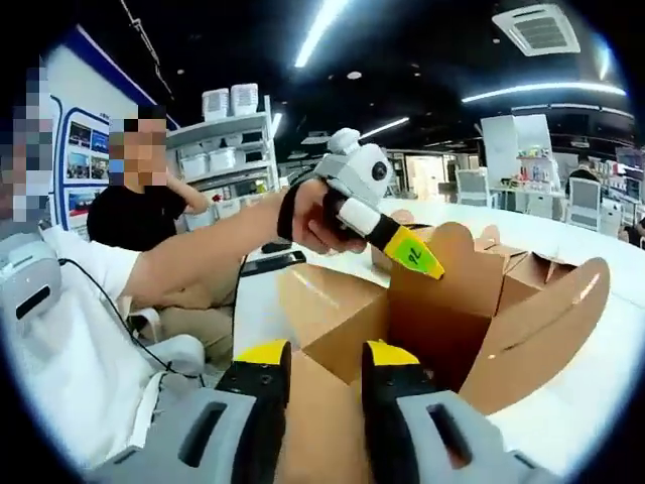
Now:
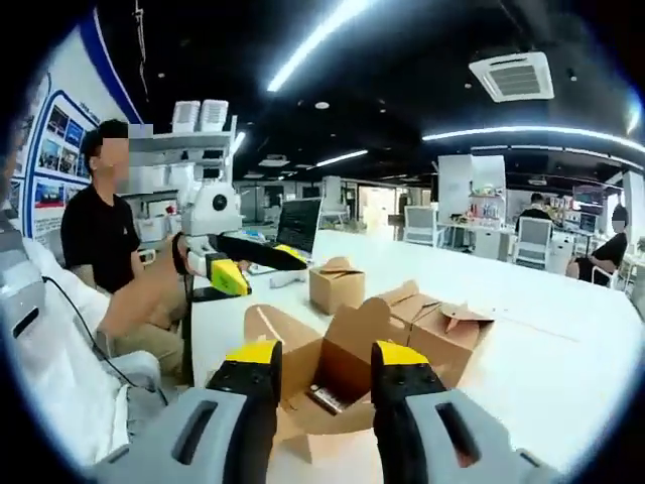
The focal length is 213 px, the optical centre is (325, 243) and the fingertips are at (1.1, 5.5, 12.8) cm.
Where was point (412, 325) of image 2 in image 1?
[505, 276]
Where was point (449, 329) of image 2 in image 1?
[549, 278]
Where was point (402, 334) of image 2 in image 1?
[495, 285]
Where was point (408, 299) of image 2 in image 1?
[492, 249]
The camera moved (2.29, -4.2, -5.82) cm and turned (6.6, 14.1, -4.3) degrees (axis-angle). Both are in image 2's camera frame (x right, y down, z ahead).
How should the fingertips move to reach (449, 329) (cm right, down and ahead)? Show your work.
Same point in image 1: (549, 278)
Lens distortion: too large to triangulate
Depth ≈ 21.8 cm
Right of the camera ≈ 15.5 cm
Down from the camera ≈ 10.8 cm
From the fingertips = (right, down, depth) − fingertips = (15.5, 10.8, 21.8) − (1.1, 5.5, 12.8) = (14.4, 5.3, 9.0) cm
Between the fingers? no
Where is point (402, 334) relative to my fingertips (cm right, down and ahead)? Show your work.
Same point in image 1: (495, 285)
Lens distortion: too large to triangulate
Depth ≈ 26.4 cm
Right of the camera ≈ 10.7 cm
Down from the camera ≈ 12.7 cm
From the fingertips = (right, down, depth) − fingertips = (10.7, 12.7, 26.4) − (1.1, 5.5, 12.8) = (9.6, 7.2, 13.6) cm
Between the fingers? no
